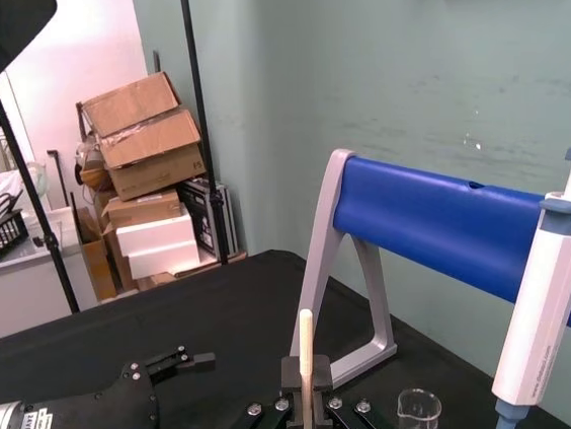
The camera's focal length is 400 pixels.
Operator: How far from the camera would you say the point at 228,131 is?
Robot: 160.0cm
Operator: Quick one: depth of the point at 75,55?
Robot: 224.7cm
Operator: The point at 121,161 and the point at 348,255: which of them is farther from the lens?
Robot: the point at 121,161
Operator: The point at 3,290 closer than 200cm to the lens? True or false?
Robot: true
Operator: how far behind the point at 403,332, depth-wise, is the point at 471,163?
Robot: 17.4cm
